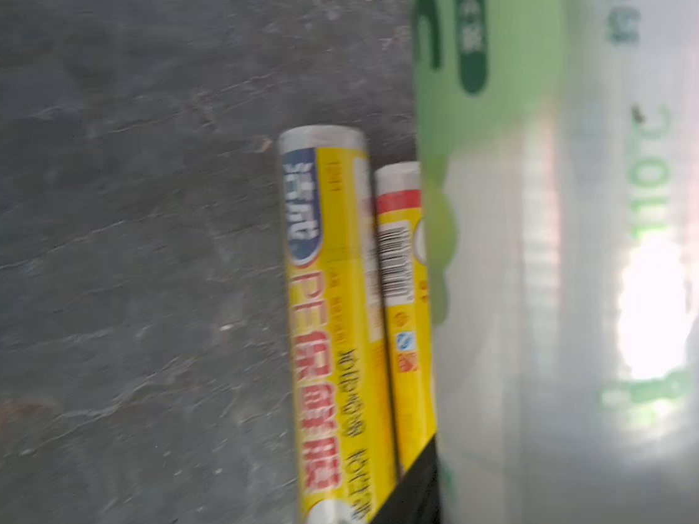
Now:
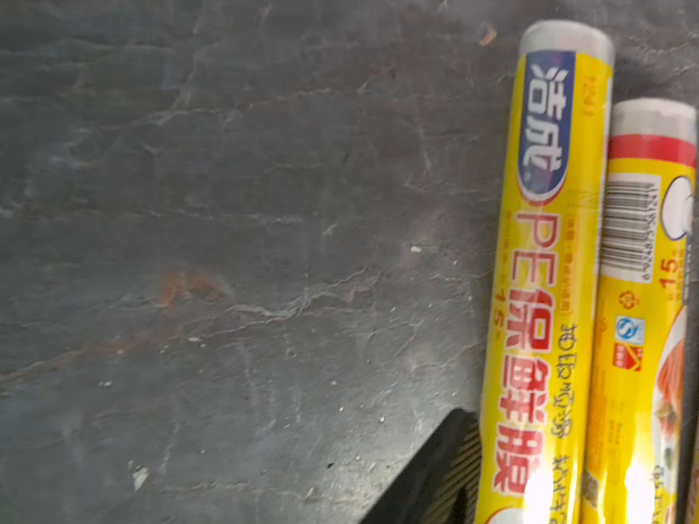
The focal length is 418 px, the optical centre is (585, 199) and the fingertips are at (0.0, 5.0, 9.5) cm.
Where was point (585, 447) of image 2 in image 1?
[392, 441]
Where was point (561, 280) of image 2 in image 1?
[332, 318]
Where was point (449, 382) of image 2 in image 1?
[276, 426]
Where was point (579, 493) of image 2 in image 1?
[389, 476]
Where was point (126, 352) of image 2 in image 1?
out of view
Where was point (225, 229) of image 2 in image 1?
[42, 355]
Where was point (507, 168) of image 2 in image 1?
[282, 245]
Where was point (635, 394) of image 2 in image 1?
[416, 389]
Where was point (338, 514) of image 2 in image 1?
out of view
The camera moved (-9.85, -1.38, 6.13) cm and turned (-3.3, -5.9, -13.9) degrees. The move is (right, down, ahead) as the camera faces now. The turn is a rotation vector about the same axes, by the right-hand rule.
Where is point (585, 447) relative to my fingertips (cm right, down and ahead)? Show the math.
Same point in image 1: (392, 441)
Lens distortion: small
Corrected for the turn = (392, 441) rotated by (3.3, 5.9, 13.9) degrees = (401, 356)
Disparity in x = 401 − 585 = -184 px
Pixels from centre = 401 − 585 = -184 px
Depth = (focal length × move right − pixels from centre × move ahead) ÷ disparity = (418 × (-9.85) − (-184) × 6.13) ÷ (-184) = (-4117.3 − (-1127.92)) ÷ (-184) = -2989.38 ÷ (-184) = 16.2 cm
Right of the camera ≈ 0.0 cm
Down from the camera ≈ 9.0 cm
Offset = (right, down, depth) − fingertips = (0.0, 9.0, 16.2) − (0.0, 5.0, 9.5) = (0.0, 4.0, 6.7) cm
If I closed now, would that point be between the fingertips? no
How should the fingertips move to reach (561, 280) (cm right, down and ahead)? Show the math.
Same point in image 1: (332, 318)
Lens distortion: small
Corrected for the turn = (332, 318) rotated by (3.3, 5.9, 13.9) degrees = (373, 232)
Disparity in x = 373 − 561 = -188 px
Pixels from centre = 373 − 585 = -212 px
Depth = (focal length × move right − pixels from centre × move ahead) ÷ disparity = (418 × (-9.85) − (-212) × 6.13) ÷ (-188) = (-4117.3 − (-1299.56)) ÷ (-188) = -2817.74 ÷ (-188) = 15.0 cm
Right of the camera ≈ -0.9 cm
Down from the camera ≈ 2.7 cm
Offset = (right, down, depth) − fingertips = (-0.9, 2.7, 15.0) − (0.0, 5.0, 9.5) = (-0.9, -2.3, 5.5) cm
If I closed now, would that point be between the fingertips? no
